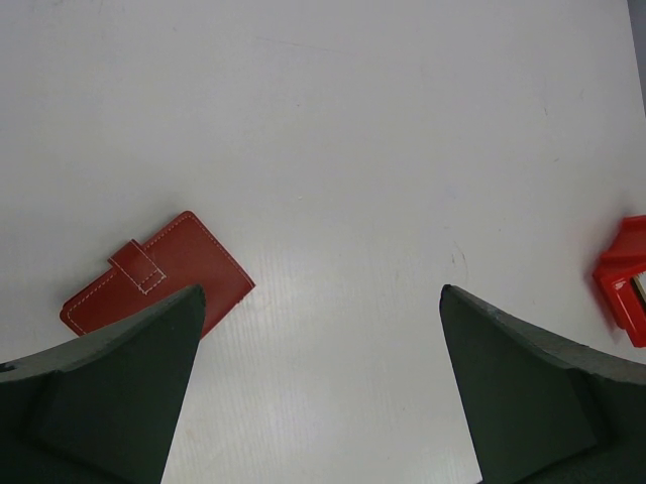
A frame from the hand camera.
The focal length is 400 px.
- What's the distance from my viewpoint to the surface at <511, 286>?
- Around 0.45 m.
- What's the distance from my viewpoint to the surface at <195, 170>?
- Around 0.30 m.
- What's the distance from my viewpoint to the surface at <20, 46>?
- Around 0.26 m.
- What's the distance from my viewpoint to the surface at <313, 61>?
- Around 0.36 m.
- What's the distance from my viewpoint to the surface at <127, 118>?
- Around 0.28 m.
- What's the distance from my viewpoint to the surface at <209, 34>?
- Around 0.31 m.
